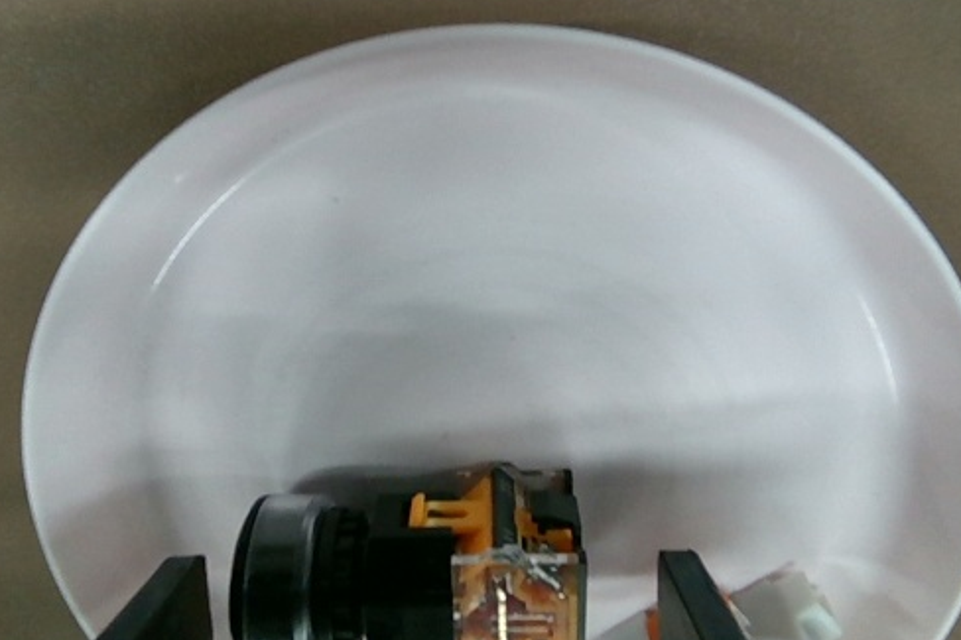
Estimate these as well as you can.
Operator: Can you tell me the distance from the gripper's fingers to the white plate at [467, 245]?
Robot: 2.8 inches
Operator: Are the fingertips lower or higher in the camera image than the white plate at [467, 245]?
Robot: lower
